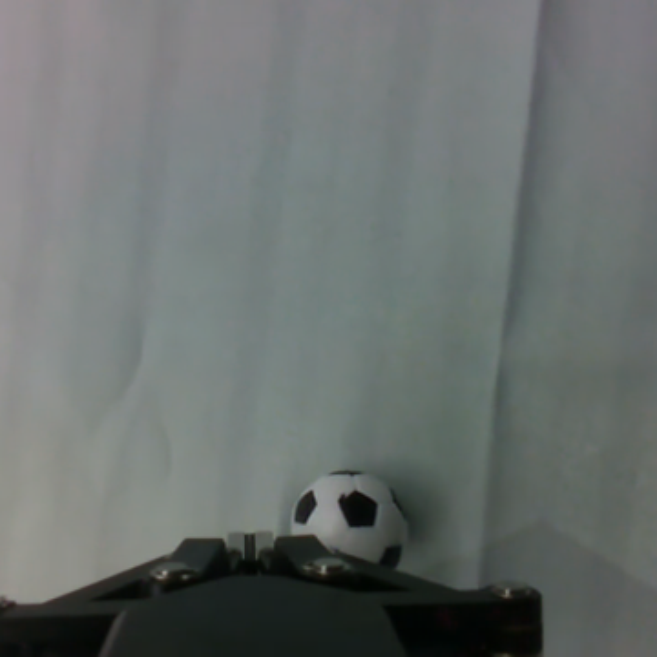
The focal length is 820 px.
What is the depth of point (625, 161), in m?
0.25
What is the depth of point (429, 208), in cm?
25.8
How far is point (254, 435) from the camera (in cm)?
26.9
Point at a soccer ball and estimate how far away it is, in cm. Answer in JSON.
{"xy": [345, 511], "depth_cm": 23.8}
